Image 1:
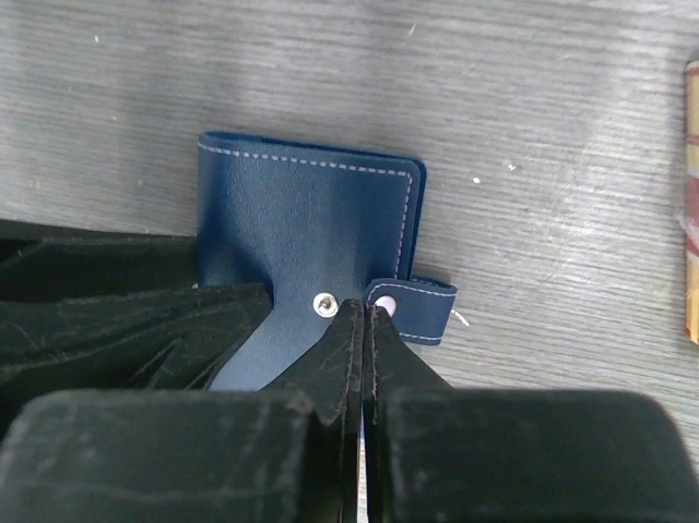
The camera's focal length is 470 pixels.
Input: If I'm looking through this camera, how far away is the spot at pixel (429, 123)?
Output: Depth: 0.153 metres.
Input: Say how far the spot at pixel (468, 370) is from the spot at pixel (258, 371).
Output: About 0.080 metres, straight-line.
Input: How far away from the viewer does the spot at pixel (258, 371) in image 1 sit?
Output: It's about 0.178 metres away.
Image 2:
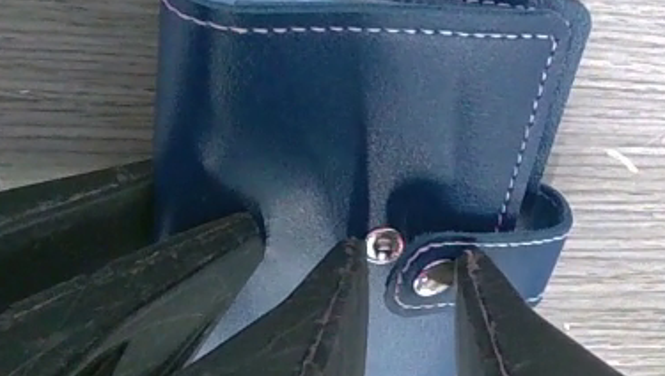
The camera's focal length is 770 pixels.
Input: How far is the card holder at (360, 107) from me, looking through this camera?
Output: The card holder at (360, 107) sits about 0.133 metres away.
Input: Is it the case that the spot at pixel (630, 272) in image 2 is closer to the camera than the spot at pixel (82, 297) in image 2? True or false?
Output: False.
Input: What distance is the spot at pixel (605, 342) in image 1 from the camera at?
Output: Estimated at 0.167 metres.
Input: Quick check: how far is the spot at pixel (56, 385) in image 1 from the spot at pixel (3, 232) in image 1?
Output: I'd say 0.046 metres.
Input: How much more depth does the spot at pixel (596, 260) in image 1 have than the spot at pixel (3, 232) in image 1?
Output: Around 0.034 metres, I think.
